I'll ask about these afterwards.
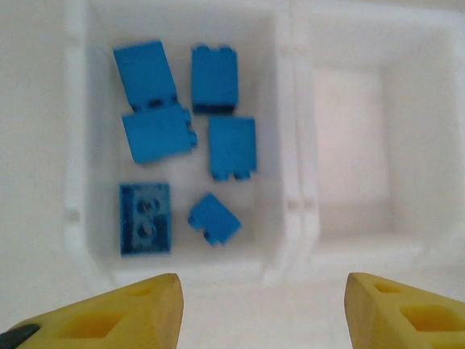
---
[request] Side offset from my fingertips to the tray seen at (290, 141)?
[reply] 0.6 in to the right
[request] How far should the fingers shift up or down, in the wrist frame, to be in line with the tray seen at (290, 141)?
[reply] 0.4 in up
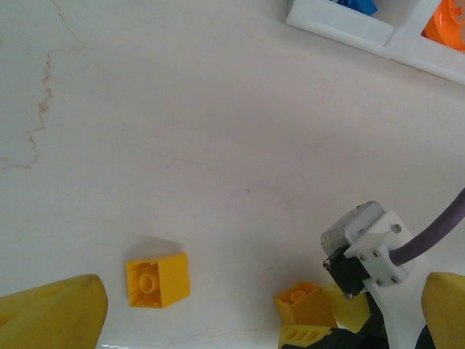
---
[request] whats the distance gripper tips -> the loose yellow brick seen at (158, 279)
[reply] about 5.8 in
